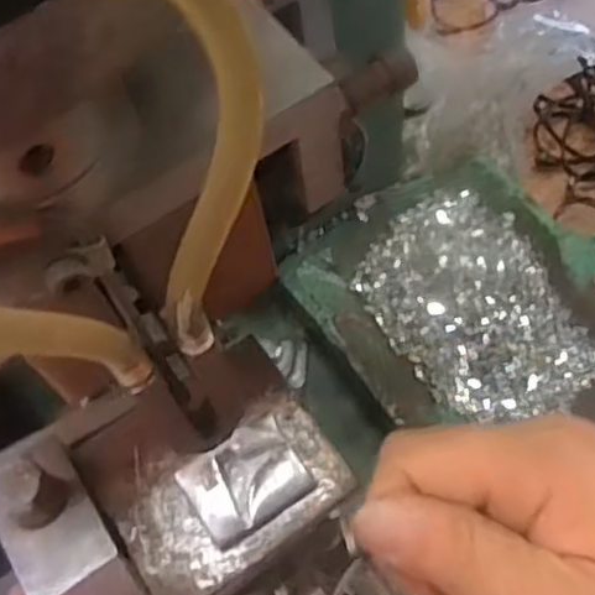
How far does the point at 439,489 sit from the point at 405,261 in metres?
0.272

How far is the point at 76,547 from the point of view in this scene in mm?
283

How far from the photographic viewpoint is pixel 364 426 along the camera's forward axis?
0.457m

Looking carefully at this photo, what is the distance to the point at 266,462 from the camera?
291mm

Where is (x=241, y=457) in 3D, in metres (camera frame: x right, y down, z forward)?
(-0.019, 0.056, 0.293)

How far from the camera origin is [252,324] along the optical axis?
49.9 centimetres

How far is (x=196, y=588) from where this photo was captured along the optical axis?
0.285m

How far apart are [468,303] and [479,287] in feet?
0.040

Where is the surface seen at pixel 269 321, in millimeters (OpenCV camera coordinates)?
(-17, 13, 502)

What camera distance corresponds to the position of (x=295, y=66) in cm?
18.2

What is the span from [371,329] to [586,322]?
122 millimetres

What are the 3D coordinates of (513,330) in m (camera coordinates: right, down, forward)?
(0.124, 0.018, 0.459)

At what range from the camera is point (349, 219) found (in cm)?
49.7

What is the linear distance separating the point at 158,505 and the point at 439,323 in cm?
22.2

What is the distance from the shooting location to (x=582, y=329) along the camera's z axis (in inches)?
17.77

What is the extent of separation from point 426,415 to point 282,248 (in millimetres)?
132

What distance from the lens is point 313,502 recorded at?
29.4 cm

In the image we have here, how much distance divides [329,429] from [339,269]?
0.096 m
